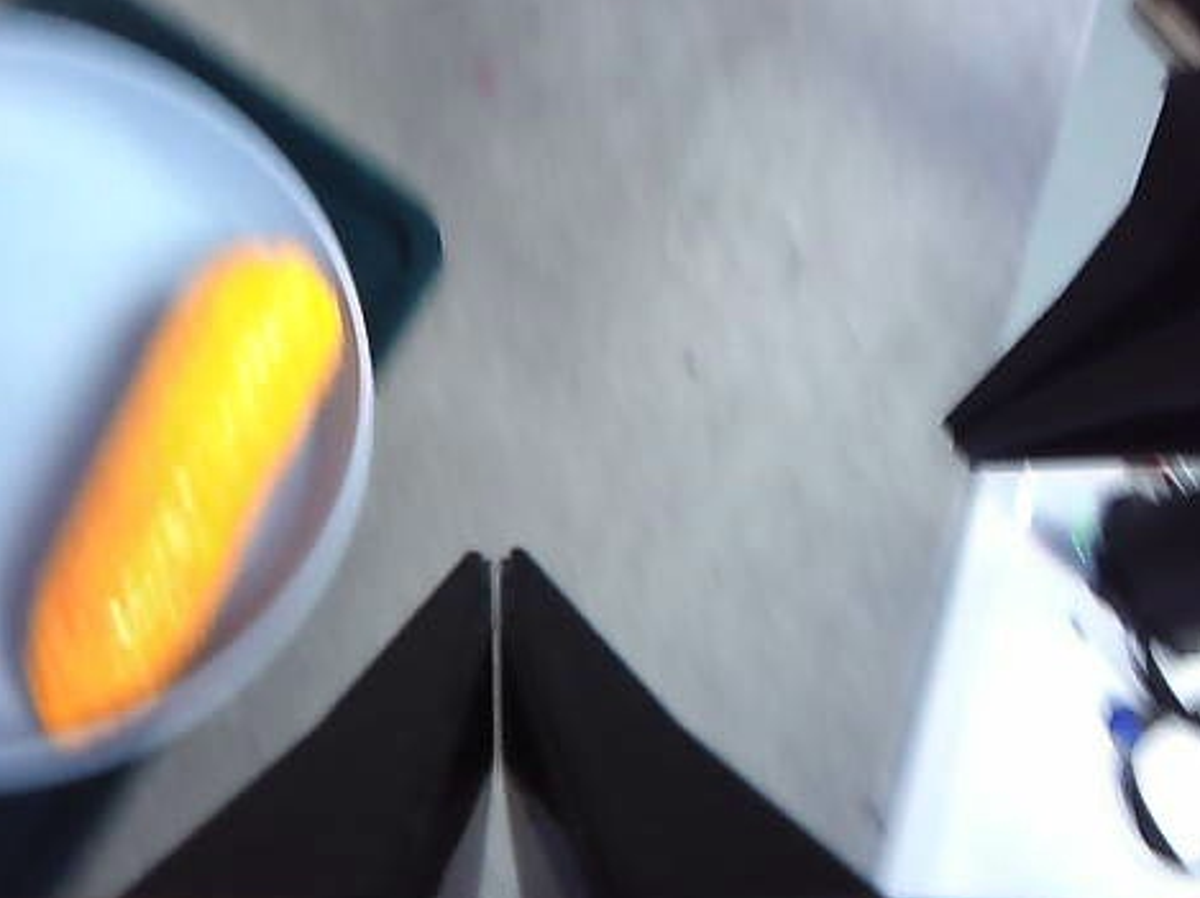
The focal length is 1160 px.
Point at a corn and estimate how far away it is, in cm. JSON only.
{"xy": [185, 482], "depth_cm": 30.4}
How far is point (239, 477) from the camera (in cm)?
31.4
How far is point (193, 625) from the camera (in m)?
0.31
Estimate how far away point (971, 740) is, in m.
0.43
